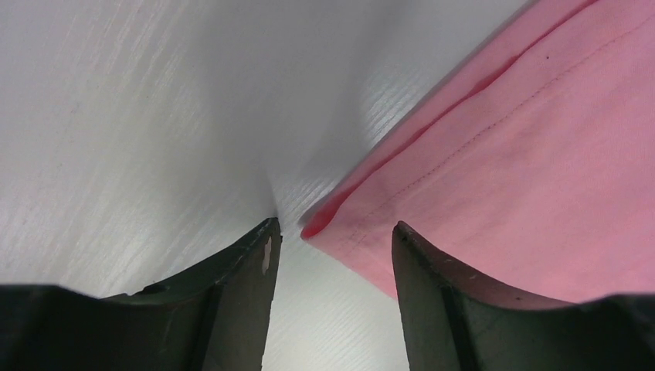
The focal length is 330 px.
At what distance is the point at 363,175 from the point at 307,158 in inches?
1.00

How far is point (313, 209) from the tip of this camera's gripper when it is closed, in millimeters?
12

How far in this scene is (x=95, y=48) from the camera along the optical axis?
0.108 metres

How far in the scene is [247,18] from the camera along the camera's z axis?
0.358 feet

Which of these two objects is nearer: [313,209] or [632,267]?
[313,209]

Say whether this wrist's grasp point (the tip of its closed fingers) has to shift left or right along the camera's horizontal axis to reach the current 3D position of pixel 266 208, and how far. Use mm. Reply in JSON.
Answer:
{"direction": "left", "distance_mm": 29}

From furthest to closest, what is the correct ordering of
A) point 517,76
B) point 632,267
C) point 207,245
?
1. point 632,267
2. point 207,245
3. point 517,76

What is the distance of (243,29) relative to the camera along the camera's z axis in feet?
0.362

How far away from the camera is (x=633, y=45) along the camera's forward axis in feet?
0.424

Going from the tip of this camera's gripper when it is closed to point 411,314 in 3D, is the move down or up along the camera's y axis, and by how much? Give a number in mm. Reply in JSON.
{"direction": "down", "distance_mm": 23}

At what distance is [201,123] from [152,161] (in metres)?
0.026

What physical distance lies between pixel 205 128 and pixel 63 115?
0.159 ft

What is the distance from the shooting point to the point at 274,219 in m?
0.145

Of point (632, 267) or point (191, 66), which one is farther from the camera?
point (632, 267)

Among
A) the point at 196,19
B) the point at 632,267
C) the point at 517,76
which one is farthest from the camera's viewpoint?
the point at 632,267

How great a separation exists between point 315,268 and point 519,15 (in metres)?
0.137

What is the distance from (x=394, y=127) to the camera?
0.135 m

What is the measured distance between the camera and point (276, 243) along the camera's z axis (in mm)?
142

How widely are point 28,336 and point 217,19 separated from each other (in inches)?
4.01

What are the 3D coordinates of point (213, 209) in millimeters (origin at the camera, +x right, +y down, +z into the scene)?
(-52, 11, 144)

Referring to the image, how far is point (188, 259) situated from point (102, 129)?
0.067 meters

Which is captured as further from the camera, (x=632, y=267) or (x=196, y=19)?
(x=632, y=267)

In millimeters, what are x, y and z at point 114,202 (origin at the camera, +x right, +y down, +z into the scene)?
(-90, 7, 136)

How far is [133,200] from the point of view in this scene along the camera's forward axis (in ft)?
0.449

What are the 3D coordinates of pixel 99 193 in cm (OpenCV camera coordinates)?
(-9.4, 0.3, 13.3)

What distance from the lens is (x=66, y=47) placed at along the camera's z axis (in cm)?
10.7

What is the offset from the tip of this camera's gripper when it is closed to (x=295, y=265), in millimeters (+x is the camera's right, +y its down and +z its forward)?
(-19, 20, 17)
